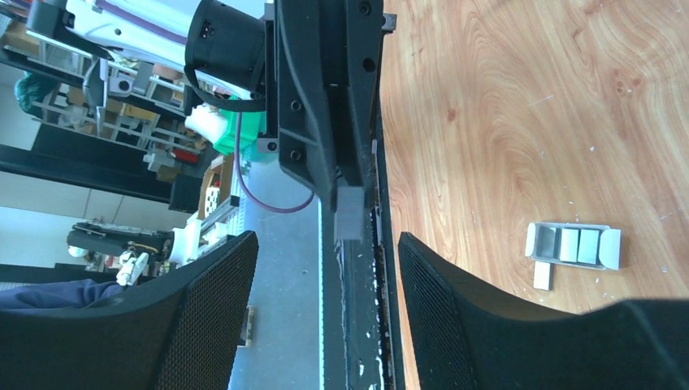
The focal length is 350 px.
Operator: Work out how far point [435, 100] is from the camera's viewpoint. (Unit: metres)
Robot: Roughly 0.448 m
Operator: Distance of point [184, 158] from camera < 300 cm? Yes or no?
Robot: No
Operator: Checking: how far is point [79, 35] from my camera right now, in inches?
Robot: Roughly 12.5 in
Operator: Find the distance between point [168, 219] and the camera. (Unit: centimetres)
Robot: Roughly 409.8 cm
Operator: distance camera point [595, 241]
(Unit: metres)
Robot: Roughly 0.264 m
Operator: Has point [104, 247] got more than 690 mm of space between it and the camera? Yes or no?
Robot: Yes
